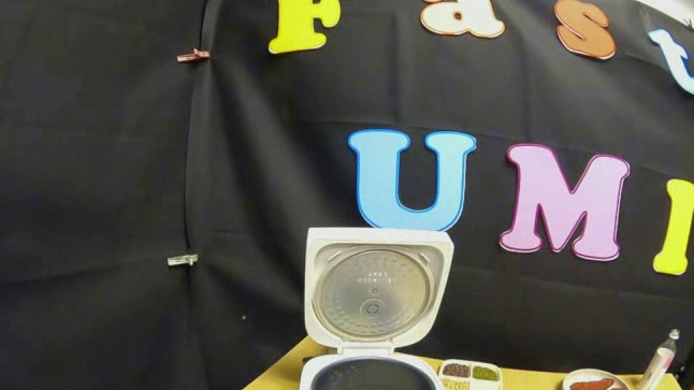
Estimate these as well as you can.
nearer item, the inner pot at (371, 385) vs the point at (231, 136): the inner pot at (371, 385)
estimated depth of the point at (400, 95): 88.3 cm
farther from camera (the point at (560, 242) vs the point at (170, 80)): the point at (170, 80)
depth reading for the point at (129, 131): 77.3 cm
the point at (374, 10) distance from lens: 88.0 cm
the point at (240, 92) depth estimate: 97.9 cm
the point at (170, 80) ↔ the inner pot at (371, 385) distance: 105.2 cm
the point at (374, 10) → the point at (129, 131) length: 79.3 cm
